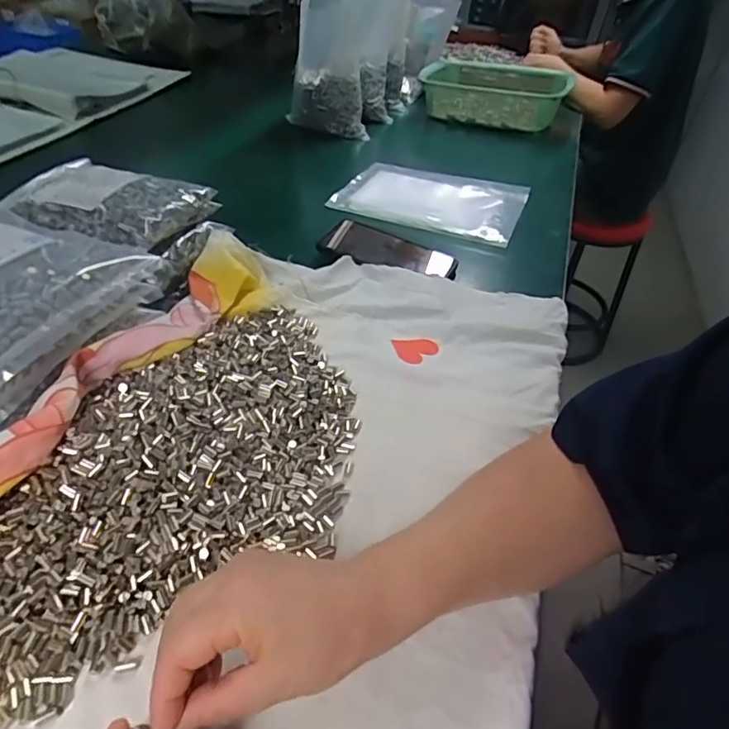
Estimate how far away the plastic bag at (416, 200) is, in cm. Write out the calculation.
Endpoints: (336, 191), (517, 221)
Physical size ≈ 27.5 cm
Apparent size = √((517 - 336)² + (221 - 191)²) = 183 px
Focal length ≈ 530 px
Distance = focal length · physical size / apparent size = 530 · 27.5 / 183 = 79.6 cm
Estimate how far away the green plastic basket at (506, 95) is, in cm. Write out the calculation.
Endpoints: (419, 75), (568, 94)
Physical size ≈ 31.6 cm
Apparent size = √((568 - 419)² + (94 - 75)²) = 150 px
Distance = focal length · physical size / apparent size = 530 · 31.6 / 150 = 111.7 cm
